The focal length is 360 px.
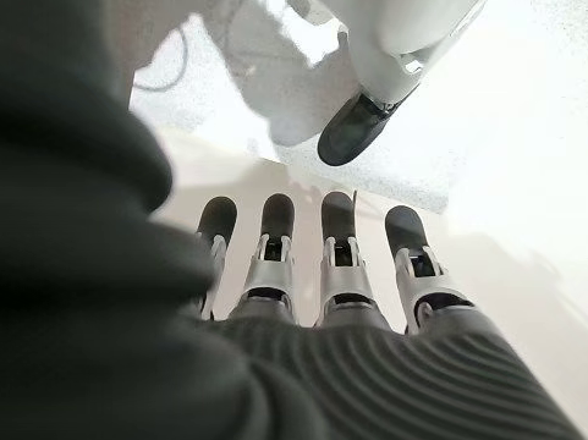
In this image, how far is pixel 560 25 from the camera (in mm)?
480

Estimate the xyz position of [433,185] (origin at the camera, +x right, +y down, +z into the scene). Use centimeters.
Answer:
(20.9, -5.3, 55.4)

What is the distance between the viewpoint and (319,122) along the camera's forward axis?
518 mm

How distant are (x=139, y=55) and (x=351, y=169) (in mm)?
374

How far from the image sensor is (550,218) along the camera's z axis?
53.7cm

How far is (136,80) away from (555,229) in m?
0.676

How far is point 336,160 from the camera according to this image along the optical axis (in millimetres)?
503

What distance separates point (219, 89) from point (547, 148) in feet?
1.558

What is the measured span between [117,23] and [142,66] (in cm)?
7.3

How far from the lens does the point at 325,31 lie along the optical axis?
479mm

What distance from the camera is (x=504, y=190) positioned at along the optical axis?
538 millimetres

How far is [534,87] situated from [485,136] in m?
0.085

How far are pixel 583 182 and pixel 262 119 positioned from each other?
1.516ft

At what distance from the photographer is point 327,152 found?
1.636 ft

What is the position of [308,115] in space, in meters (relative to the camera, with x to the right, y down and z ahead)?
(0.021, -0.150, 0.519)

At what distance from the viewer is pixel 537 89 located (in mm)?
504

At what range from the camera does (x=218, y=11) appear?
507mm

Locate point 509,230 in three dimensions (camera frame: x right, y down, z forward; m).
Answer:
(0.319, 0.015, 0.551)
